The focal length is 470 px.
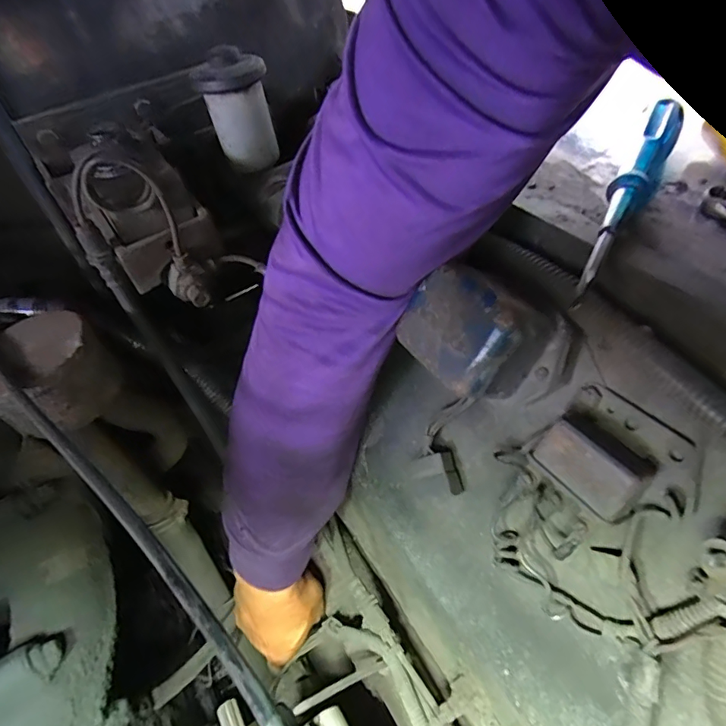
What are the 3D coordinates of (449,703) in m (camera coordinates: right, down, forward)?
(0.058, 0.228, 0.318)

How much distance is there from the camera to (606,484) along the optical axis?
0.224 metres

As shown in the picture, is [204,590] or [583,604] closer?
[583,604]

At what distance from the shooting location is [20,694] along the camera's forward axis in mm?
266

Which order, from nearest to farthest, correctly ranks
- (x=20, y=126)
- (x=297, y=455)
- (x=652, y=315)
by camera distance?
(x=652, y=315) → (x=297, y=455) → (x=20, y=126)

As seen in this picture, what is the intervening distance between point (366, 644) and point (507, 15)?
41.5 cm

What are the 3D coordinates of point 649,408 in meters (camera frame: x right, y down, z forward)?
(0.146, 0.023, 0.242)

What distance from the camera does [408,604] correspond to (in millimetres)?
400

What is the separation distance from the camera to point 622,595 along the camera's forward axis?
0.797 feet

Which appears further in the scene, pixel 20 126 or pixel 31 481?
pixel 20 126

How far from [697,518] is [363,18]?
274 millimetres

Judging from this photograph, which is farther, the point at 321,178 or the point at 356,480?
the point at 356,480

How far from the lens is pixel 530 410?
27.9 cm

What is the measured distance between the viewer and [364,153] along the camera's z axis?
0.218 metres

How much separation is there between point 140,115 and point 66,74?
0.243 ft

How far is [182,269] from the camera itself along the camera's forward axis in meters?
0.350

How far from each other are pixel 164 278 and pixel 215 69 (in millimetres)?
157

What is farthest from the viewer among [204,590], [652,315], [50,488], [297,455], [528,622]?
[204,590]

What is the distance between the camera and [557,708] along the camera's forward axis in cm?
26.0

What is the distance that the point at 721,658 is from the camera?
0.639 feet

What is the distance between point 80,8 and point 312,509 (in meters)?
0.449

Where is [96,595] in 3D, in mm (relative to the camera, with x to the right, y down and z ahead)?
(-181, 158, 322)

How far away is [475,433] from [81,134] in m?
0.440
